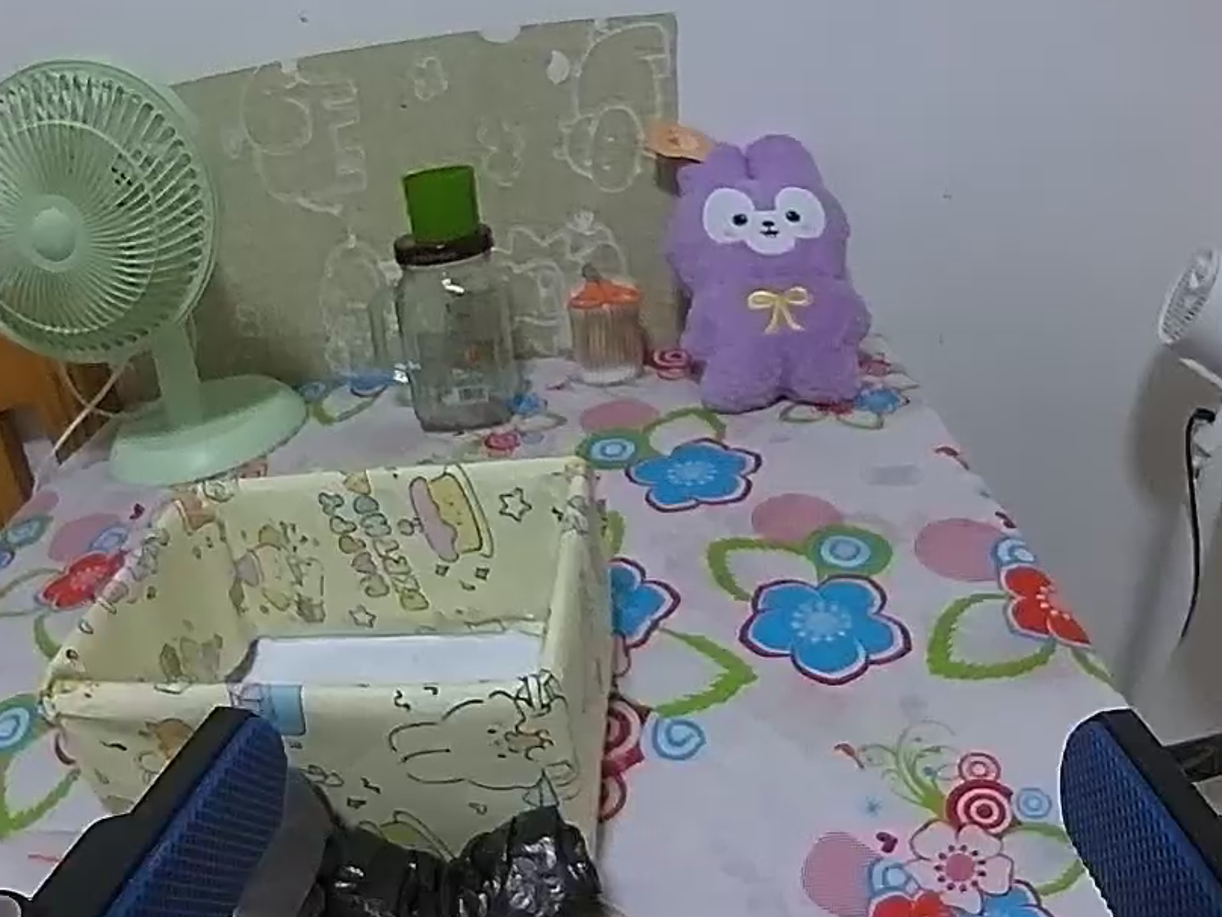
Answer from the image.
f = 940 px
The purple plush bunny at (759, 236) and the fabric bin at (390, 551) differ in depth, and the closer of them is the fabric bin.
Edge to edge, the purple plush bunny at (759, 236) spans 0.120 m.
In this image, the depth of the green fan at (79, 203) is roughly 0.494 m.
